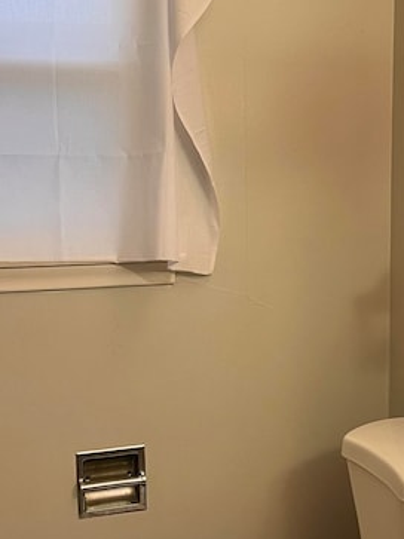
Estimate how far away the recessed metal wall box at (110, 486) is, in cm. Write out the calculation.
Endpoints: (110, 448), (110, 515)
True span ≈ 16.2 cm
Span in the image = 515 - 448 = 67 px
Focal length ≈ 950 px
Depth = focal length * true span / span in the image = 950 * 16.2 / 67 = 229.7 cm
